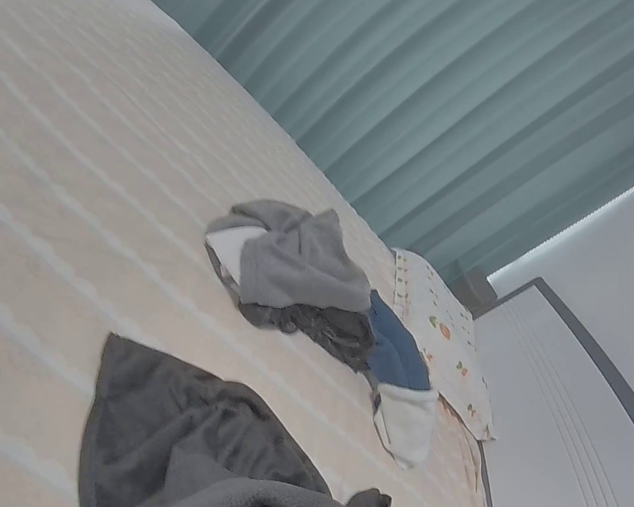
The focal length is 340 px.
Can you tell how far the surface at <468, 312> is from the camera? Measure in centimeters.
137.0 cm
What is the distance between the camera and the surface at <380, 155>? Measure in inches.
62.9 in
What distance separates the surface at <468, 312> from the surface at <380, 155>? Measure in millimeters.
811 mm
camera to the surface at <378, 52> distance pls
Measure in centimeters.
144.5 cm
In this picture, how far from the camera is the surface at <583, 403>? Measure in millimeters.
673 mm
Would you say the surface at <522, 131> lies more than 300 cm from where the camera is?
nope
